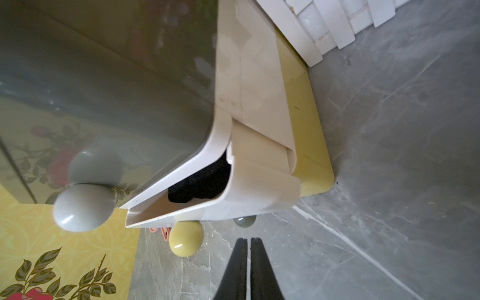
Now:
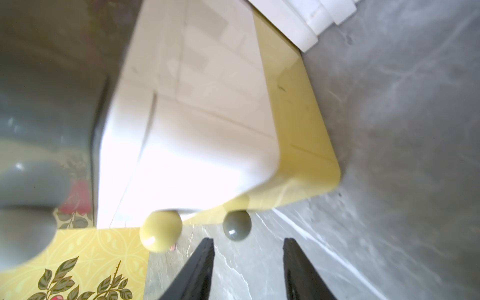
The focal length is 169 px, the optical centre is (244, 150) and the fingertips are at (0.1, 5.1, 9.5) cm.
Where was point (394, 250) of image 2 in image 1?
[377, 221]
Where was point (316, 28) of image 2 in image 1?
[322, 49]
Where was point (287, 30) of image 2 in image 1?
[298, 47]
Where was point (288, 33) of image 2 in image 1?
[299, 49]
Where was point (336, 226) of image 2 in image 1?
[333, 207]
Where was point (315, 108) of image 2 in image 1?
[316, 118]
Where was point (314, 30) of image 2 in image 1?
[320, 50]
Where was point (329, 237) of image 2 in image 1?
[327, 216]
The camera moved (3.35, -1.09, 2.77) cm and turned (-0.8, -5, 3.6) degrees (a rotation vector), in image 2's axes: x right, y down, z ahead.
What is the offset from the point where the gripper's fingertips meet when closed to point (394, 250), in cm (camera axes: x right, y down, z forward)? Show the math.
In image 1: (377, 221)
Lens distortion: small
Without the rotation = (377, 221) rotated by (0.8, 5, -3.6) degrees = (406, 214)
Disparity in y = 214 - 250 = -36 px
Pixels from centre = 214 - 150 = 64 px
Depth = (focal length * move down - pixels from centre * move ahead) / disparity = (169 * (-1.09) - 64 * 2.77) / (-36) = (-184.21 - 177.28) / (-36) = -361.49 / (-36) = 10.0 cm
Right of the camera ≈ 8.9 cm
Down from the camera ≈ 5.5 cm
Offset = (right, down, depth) - fingertips = (8.9, 5.5, 10.0) - (0.1, 5.1, 9.5) = (8.8, 0.4, 0.5) cm
Between the fingers? no
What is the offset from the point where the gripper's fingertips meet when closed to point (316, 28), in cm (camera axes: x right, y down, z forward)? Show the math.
In image 1: (322, 49)
Lens distortion: small
Without the rotation = (322, 49) rotated by (0.8, 5, -3.6) degrees = (334, 36)
Disparity in x = 334 - 316 = 18 px
Pixels from centre = 334 - 244 = 90 px
Depth = (focal length * move right - pixels from centre * move ahead) / disparity = (169 * 3.35 - 90 * 2.77) / 18 = (566.15 - 249.3) / 18 = 316.85 / 18 = 17.6 cm
Right of the camera ≈ 7.5 cm
Down from the camera ≈ -11.9 cm
Offset = (right, down, depth) - fingertips = (7.5, -11.9, 17.6) - (0.1, 5.1, 9.5) = (7.4, -17.0, 8.1) cm
Between the fingers? no
